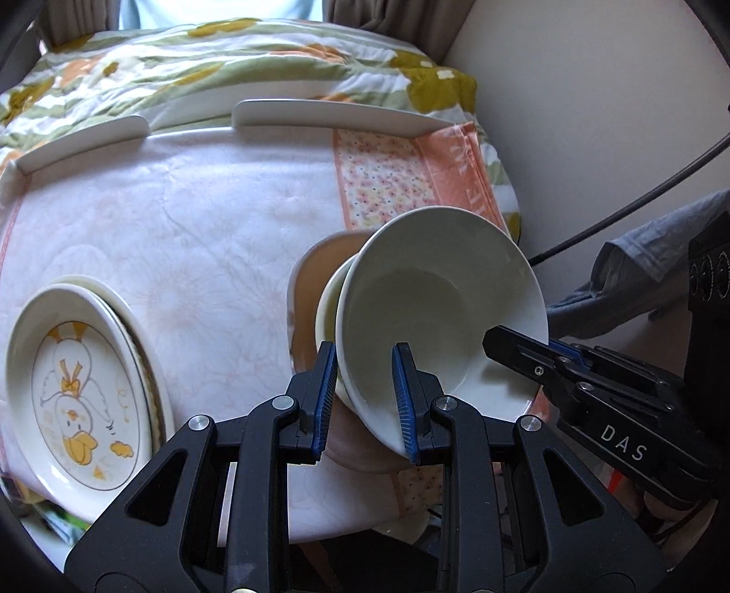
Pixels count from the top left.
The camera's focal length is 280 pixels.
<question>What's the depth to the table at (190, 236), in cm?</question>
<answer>Approximately 22.9cm.</answer>
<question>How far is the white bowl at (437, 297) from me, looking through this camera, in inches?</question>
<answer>6.6in.</answer>
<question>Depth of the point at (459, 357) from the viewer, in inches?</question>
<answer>The depth is 6.7in.</answer>
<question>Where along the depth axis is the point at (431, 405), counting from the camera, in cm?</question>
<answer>About 7.8cm from the camera.</answer>
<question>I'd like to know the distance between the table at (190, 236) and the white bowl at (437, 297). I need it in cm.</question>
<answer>~22.5cm</answer>
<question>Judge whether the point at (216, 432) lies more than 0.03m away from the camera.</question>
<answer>Yes.</answer>
